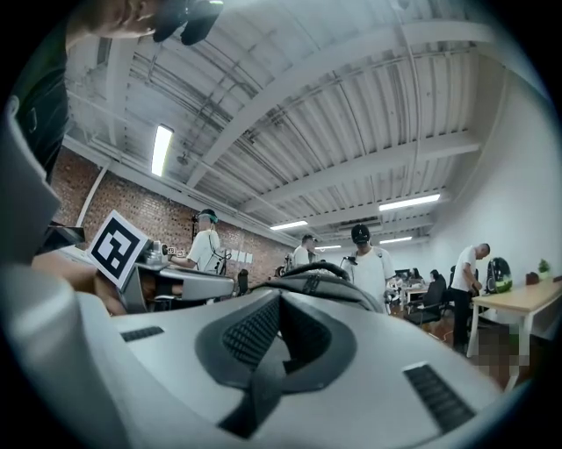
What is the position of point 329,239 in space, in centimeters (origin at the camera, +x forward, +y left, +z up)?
(473.7, -187.3, -60.2)

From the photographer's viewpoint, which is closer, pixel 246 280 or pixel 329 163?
pixel 329 163

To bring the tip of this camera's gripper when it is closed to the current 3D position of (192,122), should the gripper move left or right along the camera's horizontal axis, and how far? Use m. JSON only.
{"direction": "left", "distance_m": 1.270}

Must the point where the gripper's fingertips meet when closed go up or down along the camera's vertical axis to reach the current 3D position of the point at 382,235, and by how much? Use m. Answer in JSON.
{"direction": "down", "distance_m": 0.371}

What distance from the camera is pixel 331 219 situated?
3658 mm

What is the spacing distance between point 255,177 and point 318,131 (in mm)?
1546

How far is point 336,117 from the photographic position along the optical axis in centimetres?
135.3

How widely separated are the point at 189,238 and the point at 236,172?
1.980 meters

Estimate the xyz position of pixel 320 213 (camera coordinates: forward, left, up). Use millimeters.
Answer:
(3898, -1229, 307)

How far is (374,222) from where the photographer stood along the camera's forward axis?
3.607 metres

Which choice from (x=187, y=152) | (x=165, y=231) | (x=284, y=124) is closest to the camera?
(x=284, y=124)

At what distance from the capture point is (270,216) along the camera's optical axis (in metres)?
4.302

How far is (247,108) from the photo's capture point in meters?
1.234

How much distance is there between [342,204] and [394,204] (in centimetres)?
142.5

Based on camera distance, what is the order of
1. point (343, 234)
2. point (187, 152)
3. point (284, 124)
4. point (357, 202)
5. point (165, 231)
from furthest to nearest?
point (343, 234), point (357, 202), point (165, 231), point (187, 152), point (284, 124)

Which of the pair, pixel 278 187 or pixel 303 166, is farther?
pixel 278 187

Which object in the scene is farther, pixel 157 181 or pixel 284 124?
pixel 157 181

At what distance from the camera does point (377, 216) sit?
3.592 metres

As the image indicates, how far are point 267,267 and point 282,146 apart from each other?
157.11 inches

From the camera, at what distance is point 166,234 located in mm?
2494

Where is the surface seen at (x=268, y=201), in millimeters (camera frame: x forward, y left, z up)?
(3060, 257, 524)

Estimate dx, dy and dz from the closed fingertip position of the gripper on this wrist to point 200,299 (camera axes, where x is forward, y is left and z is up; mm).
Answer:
(31, 91, -41)

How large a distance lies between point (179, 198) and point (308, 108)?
325.7 centimetres

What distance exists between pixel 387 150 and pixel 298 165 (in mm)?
1500

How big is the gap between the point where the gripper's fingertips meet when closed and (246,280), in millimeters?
3787

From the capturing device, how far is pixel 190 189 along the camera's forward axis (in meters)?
2.615

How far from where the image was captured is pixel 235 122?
1338 mm
